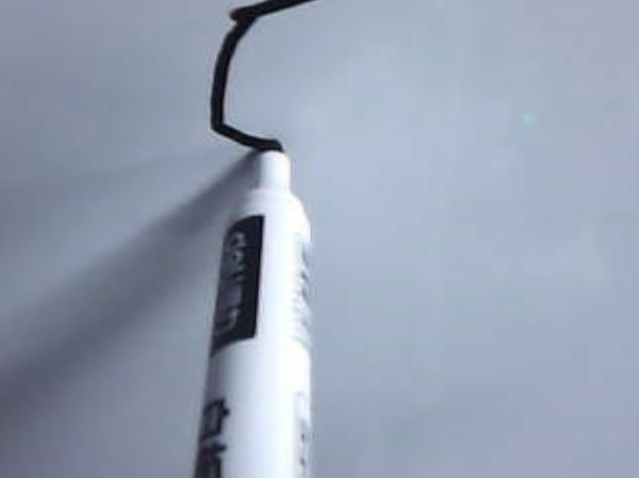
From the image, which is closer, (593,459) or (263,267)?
(263,267)

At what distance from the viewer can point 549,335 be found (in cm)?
19.0

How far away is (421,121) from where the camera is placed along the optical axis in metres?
0.169

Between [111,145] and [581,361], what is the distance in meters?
0.106

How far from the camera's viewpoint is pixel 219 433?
0.116m

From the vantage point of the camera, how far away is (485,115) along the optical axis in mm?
168

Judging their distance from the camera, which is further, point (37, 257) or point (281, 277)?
point (37, 257)

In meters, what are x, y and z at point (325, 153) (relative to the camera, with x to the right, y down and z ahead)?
(0.001, -0.016, 0.173)

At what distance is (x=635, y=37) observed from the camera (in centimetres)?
15.9

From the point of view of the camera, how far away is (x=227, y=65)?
0.164 meters

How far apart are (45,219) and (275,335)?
2.66 inches

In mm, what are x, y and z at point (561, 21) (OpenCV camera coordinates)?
(43, -38, 158)

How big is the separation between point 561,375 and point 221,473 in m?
0.105

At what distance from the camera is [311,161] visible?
173mm

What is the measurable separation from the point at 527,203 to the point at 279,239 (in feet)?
0.185

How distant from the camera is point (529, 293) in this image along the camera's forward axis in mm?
186

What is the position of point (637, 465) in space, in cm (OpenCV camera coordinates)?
(7.1, 5.0, 20.4)

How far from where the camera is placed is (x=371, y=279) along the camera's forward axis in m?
0.184

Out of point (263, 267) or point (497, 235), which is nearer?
point (263, 267)

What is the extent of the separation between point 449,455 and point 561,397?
2.8 centimetres
